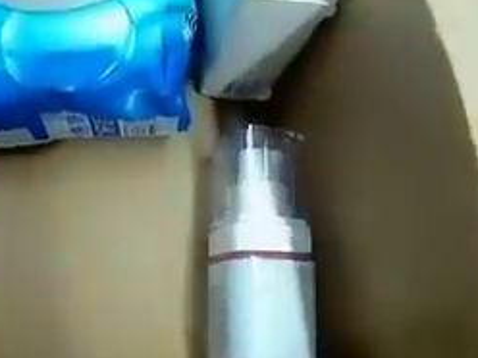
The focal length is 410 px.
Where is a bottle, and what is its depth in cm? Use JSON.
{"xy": [261, 264], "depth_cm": 10.5}
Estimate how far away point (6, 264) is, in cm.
11.5
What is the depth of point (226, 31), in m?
0.107
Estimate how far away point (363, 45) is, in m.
0.093
